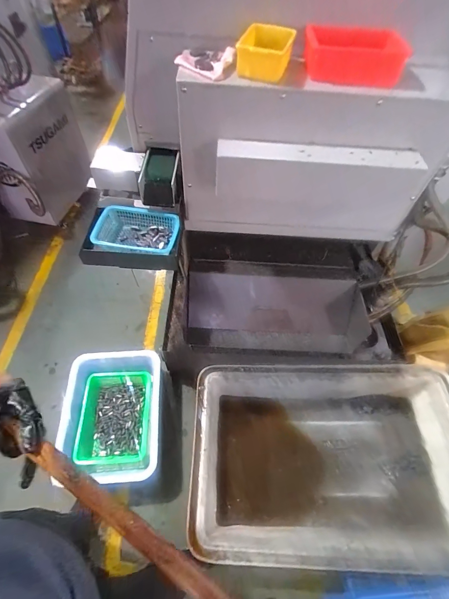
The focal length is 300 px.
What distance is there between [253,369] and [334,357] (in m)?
0.33

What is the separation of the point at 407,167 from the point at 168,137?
613mm

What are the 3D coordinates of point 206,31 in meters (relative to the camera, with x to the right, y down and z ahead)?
(-0.037, -0.553, 0.623)

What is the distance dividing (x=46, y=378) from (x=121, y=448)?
0.48 meters

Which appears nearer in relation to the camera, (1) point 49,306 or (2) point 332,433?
(2) point 332,433

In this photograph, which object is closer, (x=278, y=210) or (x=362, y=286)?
(x=278, y=210)

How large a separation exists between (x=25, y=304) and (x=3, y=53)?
1119 millimetres

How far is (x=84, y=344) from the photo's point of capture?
146.8 cm

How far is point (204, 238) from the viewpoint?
3.293 feet

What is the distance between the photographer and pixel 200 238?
39.41 inches

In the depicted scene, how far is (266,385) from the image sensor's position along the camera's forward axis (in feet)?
4.22

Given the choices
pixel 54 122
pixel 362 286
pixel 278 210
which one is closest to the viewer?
pixel 278 210

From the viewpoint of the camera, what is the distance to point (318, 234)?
0.94 metres

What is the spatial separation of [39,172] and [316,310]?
1.45m

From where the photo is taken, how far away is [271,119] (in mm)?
677

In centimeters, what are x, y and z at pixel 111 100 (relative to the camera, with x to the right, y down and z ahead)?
(-84.8, -149.2, 226.7)

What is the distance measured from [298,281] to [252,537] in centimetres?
85.5

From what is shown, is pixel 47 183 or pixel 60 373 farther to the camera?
pixel 47 183

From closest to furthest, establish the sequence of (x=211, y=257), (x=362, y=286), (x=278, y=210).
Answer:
(x=278, y=210) < (x=211, y=257) < (x=362, y=286)

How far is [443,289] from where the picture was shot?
2.03 metres

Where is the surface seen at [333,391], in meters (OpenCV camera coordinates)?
(0.470, 0.396, 1.300)

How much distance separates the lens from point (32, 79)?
156.4 cm

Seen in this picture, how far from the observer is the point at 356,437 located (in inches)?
49.12
